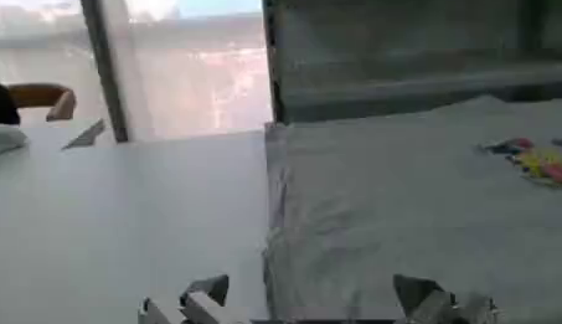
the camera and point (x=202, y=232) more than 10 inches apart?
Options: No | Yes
Yes
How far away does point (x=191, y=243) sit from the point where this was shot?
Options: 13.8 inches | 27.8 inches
13.8 inches
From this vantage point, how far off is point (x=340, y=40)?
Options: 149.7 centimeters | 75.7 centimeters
149.7 centimeters
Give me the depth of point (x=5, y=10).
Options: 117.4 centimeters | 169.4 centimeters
169.4 centimeters
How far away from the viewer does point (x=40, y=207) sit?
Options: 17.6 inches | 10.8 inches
17.6 inches
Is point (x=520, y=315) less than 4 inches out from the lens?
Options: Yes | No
No
